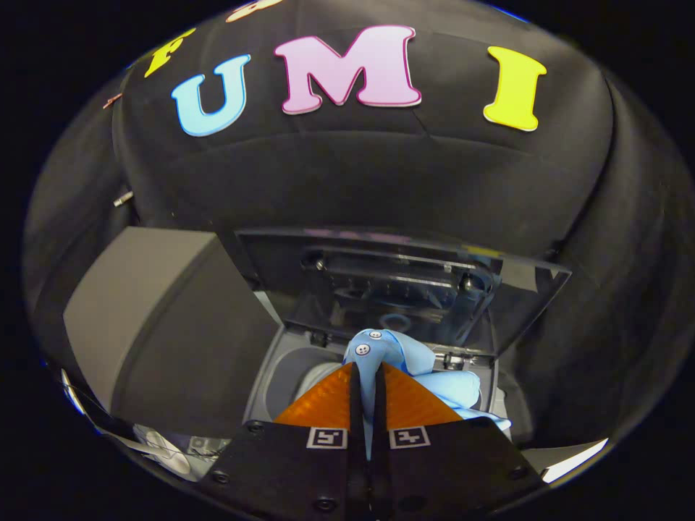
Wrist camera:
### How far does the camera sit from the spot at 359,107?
It's 18.0 inches away.

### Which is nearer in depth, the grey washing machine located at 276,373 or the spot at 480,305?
Pretty sure it's the spot at 480,305.

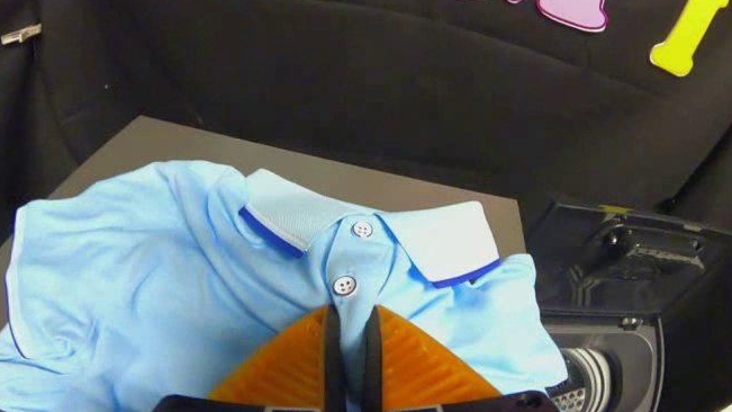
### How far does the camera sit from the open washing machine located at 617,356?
It's 18.4 inches away.

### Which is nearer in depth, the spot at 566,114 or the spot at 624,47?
Pretty sure it's the spot at 624,47.

